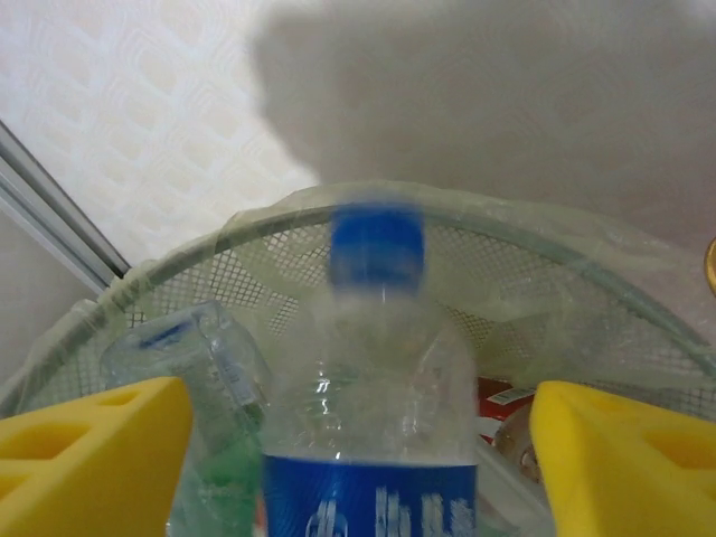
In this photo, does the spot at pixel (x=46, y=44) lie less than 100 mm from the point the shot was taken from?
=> no
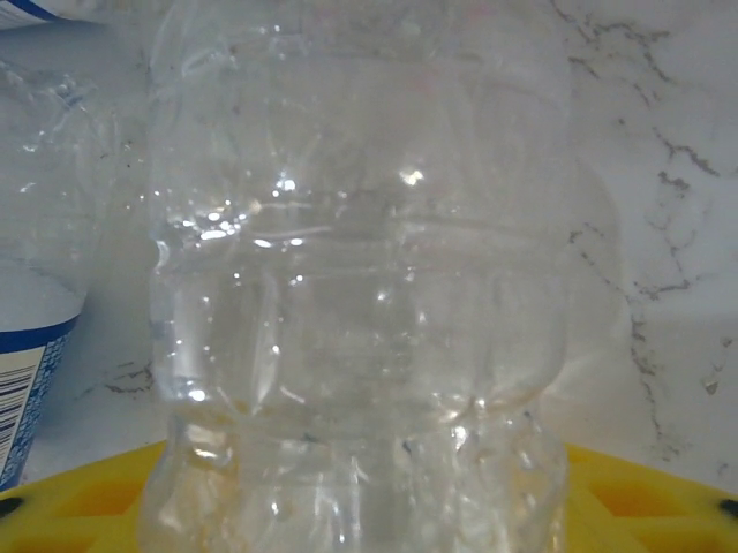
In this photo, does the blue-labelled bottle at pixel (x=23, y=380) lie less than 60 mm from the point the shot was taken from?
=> no
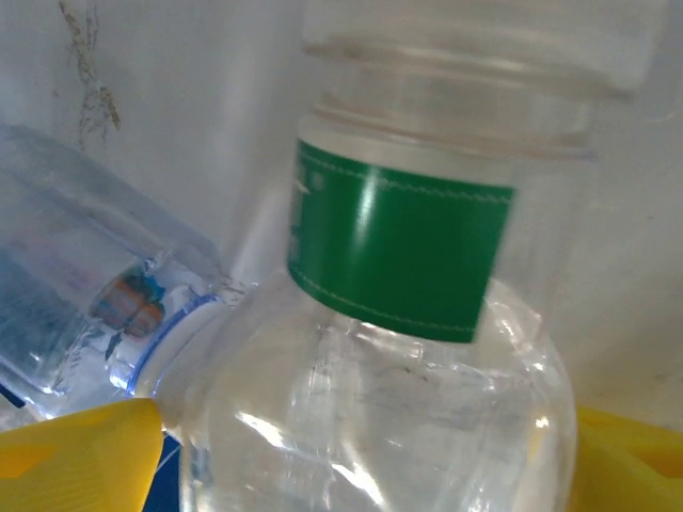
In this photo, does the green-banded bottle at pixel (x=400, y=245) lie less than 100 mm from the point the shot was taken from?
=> yes
